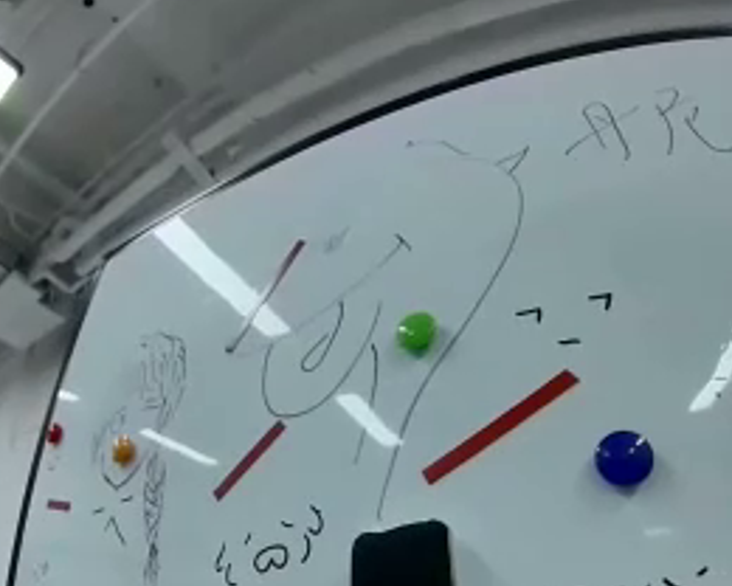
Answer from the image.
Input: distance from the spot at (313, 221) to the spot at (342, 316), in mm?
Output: 139 mm
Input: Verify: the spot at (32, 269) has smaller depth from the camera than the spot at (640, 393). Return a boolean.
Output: false
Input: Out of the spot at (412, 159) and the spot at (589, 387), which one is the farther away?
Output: the spot at (412, 159)
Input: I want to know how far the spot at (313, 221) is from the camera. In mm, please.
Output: 440 mm
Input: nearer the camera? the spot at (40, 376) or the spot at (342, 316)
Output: the spot at (342, 316)
